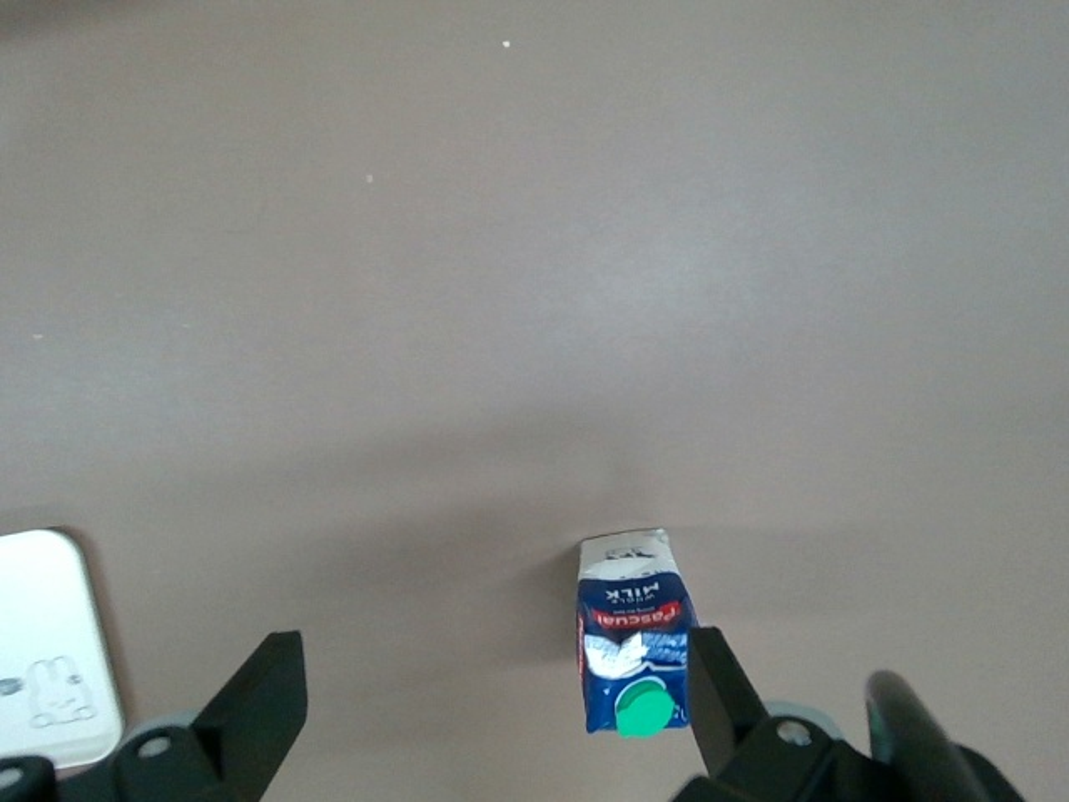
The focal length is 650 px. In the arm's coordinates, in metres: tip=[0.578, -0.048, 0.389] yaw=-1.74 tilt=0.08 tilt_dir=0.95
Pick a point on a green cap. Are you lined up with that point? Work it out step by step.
Green cap: pixel (643, 705)
Going straight down, the gripper lands at: (552, 437)
Gap right in the picture ≈ 0.060 m
Gap up in the picture ≈ -0.137 m
Picture right, in the arm's axes = (cos(yaw), sin(yaw)) = (cos(-1.74), sin(-1.74)) = (-0.168, -0.986)
Picture up, in the arm's axes = (-sin(yaw), cos(yaw)) = (0.986, -0.168)
Move = gap right × picture right + gap up × picture up = 0.060 × (-0.168, -0.986) + (-0.137) × (0.986, -0.168) = (-0.145, -0.036) m
Target = tip + move = (0.578, -0.048) + (-0.145, -0.036) = (0.433, -0.084) m
Length of the move = √((-0.145)² + (-0.036)²) = 0.149 m
Lined up (within 0.02 m)? 0.149 ≥ 0.02, so no
